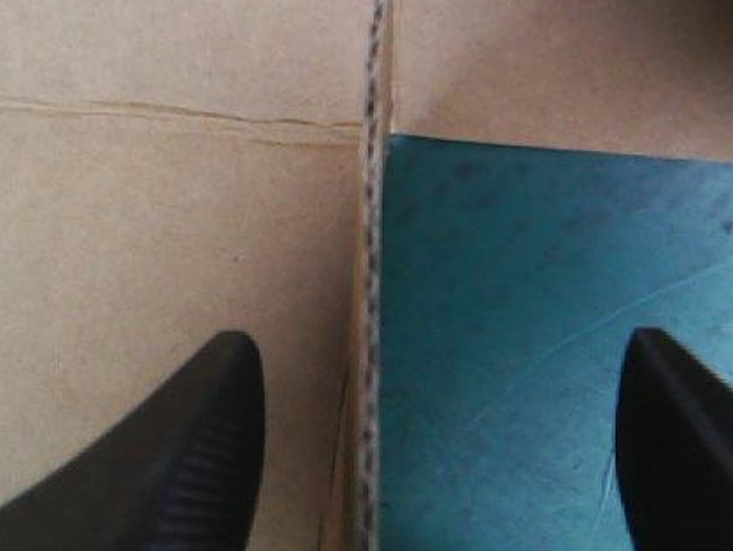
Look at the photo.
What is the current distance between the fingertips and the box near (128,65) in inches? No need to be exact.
4 inches
